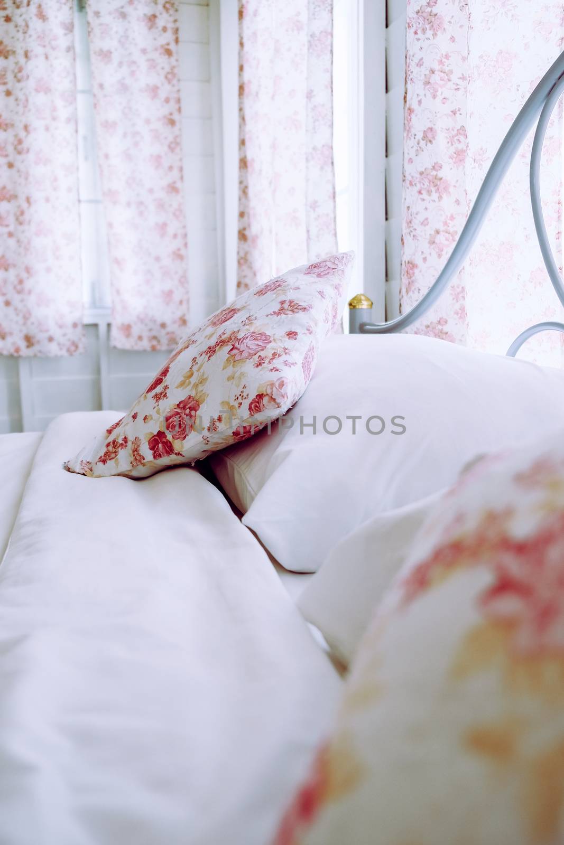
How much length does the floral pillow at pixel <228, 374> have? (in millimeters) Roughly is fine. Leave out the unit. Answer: 450
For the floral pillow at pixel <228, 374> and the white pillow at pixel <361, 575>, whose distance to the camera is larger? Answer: floral pillow
